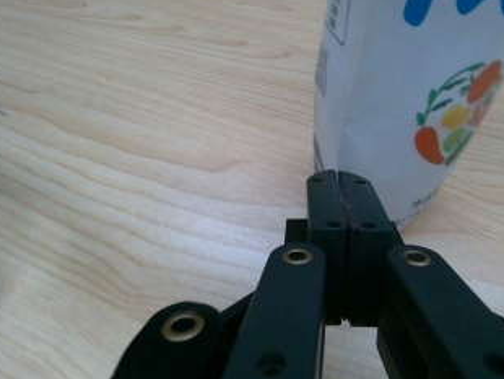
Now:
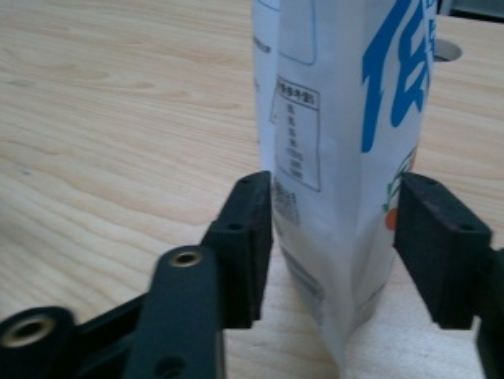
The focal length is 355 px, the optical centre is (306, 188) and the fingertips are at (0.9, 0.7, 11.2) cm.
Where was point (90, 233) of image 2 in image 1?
[90, 181]
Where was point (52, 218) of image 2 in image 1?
[42, 165]
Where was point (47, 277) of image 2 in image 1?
[46, 230]
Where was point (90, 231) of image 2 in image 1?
[90, 179]
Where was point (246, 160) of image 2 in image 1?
[261, 102]
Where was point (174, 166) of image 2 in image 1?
[180, 108]
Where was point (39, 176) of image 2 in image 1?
[19, 117]
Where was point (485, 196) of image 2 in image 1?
out of view
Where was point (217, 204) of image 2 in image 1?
[234, 149]
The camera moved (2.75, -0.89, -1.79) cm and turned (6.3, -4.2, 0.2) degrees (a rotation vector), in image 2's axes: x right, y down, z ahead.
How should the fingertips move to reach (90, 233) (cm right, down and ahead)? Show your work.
In image 1: (90, 181)
Lens distortion: small
Without the rotation = (90, 181) rotated by (-6.3, 4.2, -0.2) degrees = (123, 220)
Shift in x = 123 − 90 = 33 px
Pixels from centre = 123 − 306 = -183 px
Depth = (focal length × move right − pixels from centre × move ahead) ÷ shift = (355 × 2.75 − (-183) × (-1.79)) ÷ 33 = (976.25 − 327.57) ÷ 33 = 648.68 ÷ 33 = 19.7 cm
Right of the camera ≈ -12.2 cm
Down from the camera ≈ 2.5 cm
Offset = (right, down, depth) − fingertips = (-12.2, 2.5, 19.7) − (0.9, 0.7, 11.2) = (-13.1, 1.8, 8.5) cm
Between the fingers? no
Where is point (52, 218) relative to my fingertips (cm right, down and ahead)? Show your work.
In image 1: (42, 165)
Lens distortion: small
Without the rotation = (42, 165) rotated by (-6.3, 4.2, -0.2) degrees = (81, 205)
Shift in x = 81 − 52 = 29 px
Pixels from centre = 81 − 306 = -225 px
Depth = (focal length × move right − pixels from centre × move ahead) ÷ shift = (355 × 2.75 − (-225) × (-1.79)) ÷ 29 = (976.25 − 402.75) ÷ 29 = 573.5 ÷ 29 = 19.8 cm
Right of the camera = (x − centre x) × depth ÷ focal length = (52 − 306) × 19.8 ÷ 355 = -14.2 cm
Down from the camera = (y − centre y) × depth ÷ focal length = (218 − 188) × 19.8 ÷ 355 = 1.7 cm
Offset = (right, down, depth) − fingertips = (-14.2, 1.7, 19.8) − (0.9, 0.7, 11.2) = (-15.1, 1.0, 8.6) cm
Between the fingers? no
